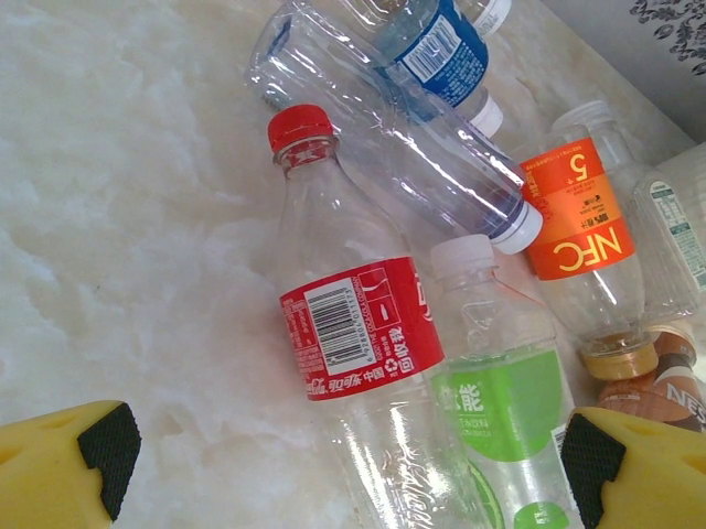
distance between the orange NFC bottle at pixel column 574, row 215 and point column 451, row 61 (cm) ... 11.4
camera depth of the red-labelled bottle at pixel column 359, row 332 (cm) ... 16.2
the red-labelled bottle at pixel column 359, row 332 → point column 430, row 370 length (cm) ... 3.5
